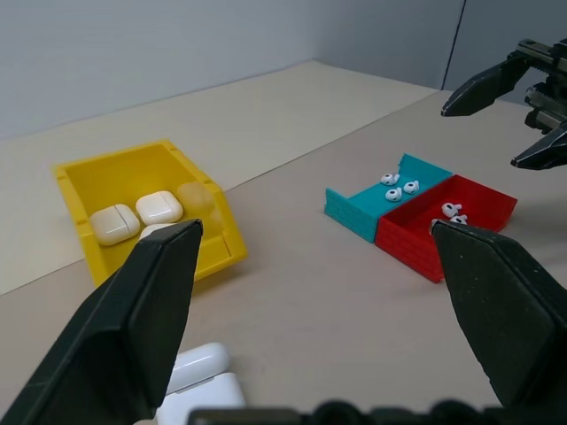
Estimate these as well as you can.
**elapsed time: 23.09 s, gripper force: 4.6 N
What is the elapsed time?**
23.09 s

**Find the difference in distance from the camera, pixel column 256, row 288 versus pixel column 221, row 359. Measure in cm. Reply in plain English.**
That's about 7.0 cm.

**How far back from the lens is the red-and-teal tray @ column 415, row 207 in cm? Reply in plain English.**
35.7 cm or so.

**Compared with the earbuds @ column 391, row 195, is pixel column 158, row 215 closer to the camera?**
Yes.

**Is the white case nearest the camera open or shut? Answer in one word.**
Open

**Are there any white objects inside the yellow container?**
Yes, there are

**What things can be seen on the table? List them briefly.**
Two-colour tray, earbuds, yellow bin, white cases

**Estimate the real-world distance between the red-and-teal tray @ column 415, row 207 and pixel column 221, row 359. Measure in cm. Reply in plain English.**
The distance is about 24.5 cm.

